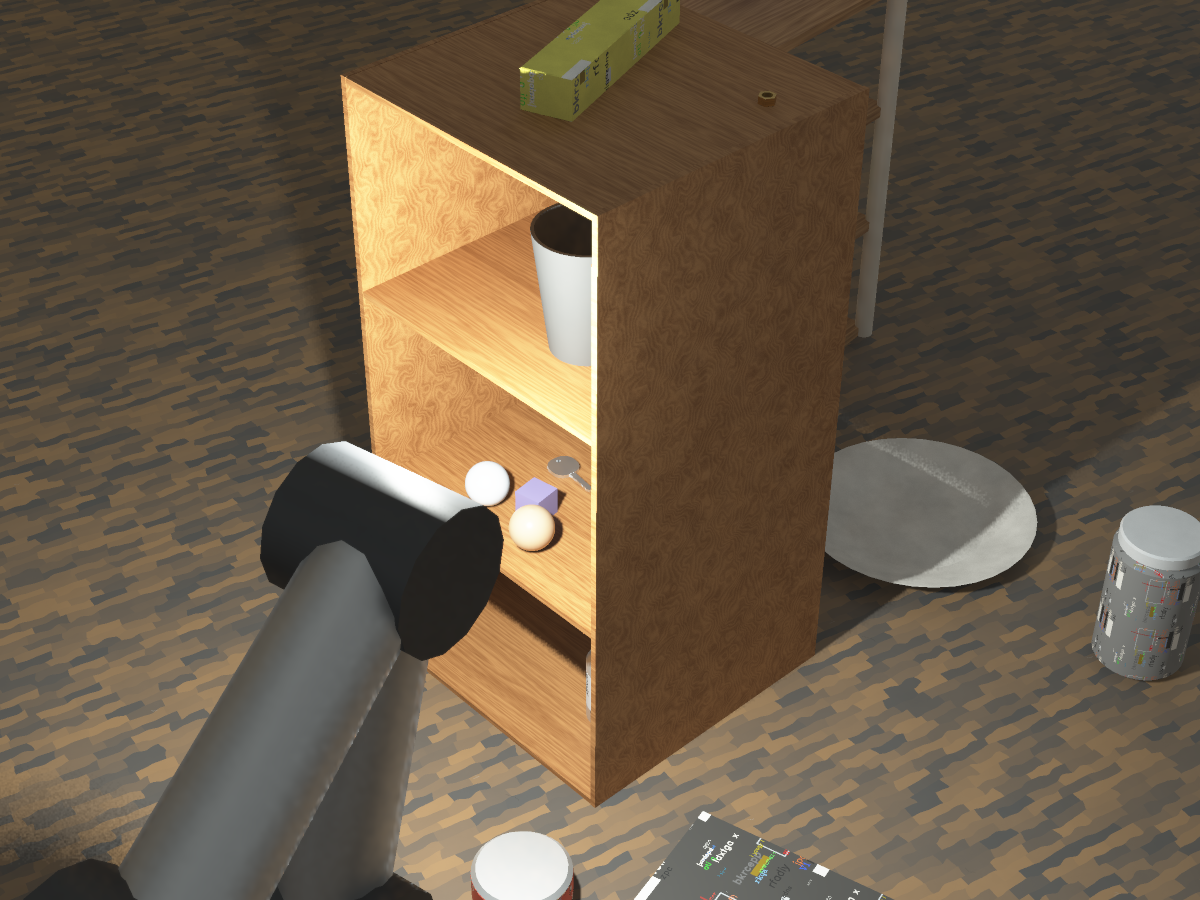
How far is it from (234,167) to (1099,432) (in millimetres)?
1196

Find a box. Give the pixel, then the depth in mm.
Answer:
(593, 55), 1474 mm

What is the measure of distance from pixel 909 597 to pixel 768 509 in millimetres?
311

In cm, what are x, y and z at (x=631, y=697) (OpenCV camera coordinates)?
(2.7, 21.2, 167.4)

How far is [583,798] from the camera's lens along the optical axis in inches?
67.90

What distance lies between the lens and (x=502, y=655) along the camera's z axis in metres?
1.862

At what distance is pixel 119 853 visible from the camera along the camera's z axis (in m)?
1.672

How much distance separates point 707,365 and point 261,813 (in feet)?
1.855

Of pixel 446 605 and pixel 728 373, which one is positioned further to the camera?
pixel 728 373

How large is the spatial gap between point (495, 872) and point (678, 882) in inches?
6.01

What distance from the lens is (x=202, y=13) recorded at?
300.7 centimetres

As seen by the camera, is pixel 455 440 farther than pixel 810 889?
Yes

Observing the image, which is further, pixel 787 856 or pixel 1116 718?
pixel 1116 718

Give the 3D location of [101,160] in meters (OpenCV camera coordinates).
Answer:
(-0.672, -0.390, 2.637)

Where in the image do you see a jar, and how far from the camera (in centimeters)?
(1149, 593), 177.6 centimeters

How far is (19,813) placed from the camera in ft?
5.603

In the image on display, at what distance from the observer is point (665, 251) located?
142.5 centimetres

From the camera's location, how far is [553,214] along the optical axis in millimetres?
1541

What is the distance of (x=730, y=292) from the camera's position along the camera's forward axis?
150.5 centimetres
